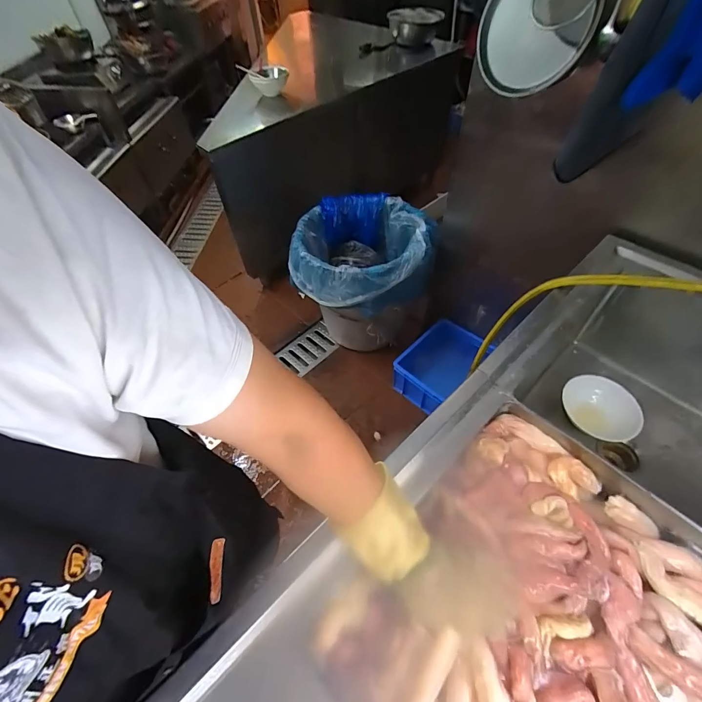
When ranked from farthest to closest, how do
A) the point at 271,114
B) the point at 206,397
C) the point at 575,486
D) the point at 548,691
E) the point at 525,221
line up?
the point at 271,114 > the point at 525,221 > the point at 575,486 > the point at 548,691 > the point at 206,397

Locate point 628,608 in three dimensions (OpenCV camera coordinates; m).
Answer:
(0.383, 0.355, 0.492)

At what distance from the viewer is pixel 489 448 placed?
2.068 feet

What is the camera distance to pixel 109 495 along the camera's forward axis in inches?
9.80

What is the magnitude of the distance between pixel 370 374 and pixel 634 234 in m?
1.072

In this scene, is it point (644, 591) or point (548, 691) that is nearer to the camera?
point (548, 691)

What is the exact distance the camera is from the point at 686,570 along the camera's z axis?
20.63 inches

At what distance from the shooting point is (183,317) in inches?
8.69

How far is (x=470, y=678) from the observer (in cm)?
45.0

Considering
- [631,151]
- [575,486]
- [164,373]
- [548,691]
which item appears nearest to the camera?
[164,373]

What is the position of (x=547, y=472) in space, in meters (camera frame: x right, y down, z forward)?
(0.340, 0.211, 0.618)

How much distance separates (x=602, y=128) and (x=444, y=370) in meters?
0.867

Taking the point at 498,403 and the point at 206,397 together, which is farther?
the point at 498,403

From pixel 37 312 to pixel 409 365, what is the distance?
1.332 meters

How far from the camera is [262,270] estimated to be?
1769mm

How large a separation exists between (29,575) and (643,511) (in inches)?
30.03

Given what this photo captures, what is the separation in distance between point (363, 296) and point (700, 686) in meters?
1.139

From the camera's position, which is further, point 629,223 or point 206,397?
point 629,223

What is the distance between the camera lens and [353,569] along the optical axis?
52.3 cm

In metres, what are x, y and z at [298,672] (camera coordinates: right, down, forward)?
(-0.068, 0.412, 0.457)

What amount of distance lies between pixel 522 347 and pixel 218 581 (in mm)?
640

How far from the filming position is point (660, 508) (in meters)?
0.562

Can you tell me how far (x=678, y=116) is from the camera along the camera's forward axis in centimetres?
73.4
